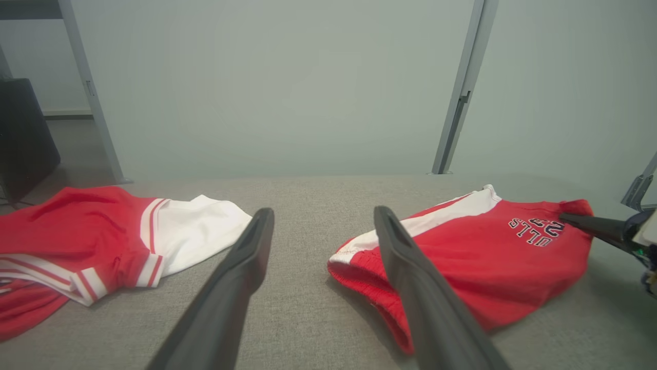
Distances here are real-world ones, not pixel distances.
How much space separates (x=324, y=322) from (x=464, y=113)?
2.538 ft

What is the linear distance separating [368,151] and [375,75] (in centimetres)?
20.8

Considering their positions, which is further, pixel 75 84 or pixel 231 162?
pixel 75 84

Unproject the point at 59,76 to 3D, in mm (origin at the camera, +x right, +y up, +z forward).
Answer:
(-2165, 963, 1888)

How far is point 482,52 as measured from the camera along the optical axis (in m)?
0.674

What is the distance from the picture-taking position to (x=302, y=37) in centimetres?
59.5

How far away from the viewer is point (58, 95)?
6.383 ft

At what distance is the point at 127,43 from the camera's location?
541mm

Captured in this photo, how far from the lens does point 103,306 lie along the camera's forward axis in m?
0.199

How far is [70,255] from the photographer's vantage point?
208 millimetres

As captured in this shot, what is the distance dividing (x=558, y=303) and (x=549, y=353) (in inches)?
2.34

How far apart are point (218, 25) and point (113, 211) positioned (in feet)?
1.607

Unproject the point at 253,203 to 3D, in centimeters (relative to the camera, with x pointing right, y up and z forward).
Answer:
(-10.4, -1.1, 35.0)

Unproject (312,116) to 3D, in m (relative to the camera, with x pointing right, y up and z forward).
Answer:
(-0.044, 0.217, 0.688)

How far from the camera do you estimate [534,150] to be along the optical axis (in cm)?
85.8

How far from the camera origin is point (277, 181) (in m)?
0.432

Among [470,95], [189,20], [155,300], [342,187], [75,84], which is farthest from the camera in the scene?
[75,84]

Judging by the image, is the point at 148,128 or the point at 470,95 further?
the point at 470,95

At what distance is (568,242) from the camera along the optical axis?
0.256 metres

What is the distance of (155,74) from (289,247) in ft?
1.934

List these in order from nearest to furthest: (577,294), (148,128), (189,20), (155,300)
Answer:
(155,300)
(577,294)
(189,20)
(148,128)

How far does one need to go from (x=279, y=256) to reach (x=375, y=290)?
0.106 metres

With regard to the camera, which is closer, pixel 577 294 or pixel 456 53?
pixel 577 294
